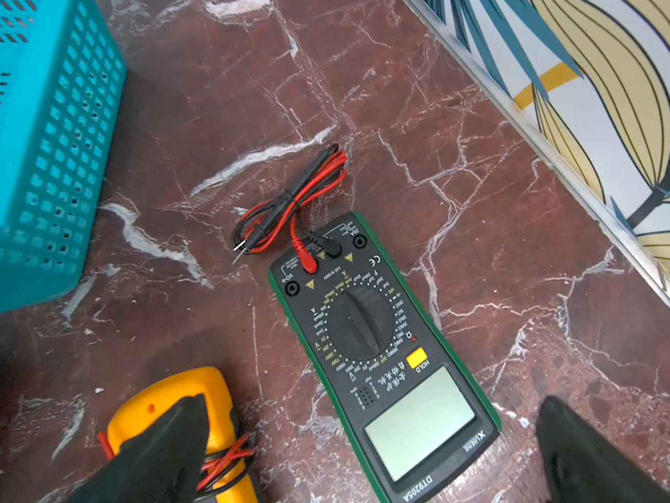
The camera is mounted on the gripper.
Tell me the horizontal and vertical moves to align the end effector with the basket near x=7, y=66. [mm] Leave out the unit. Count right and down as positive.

-327, -64

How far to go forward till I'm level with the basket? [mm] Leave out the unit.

267

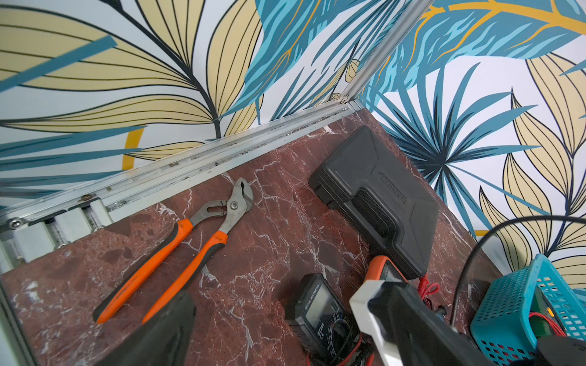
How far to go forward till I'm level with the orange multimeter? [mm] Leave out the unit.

157

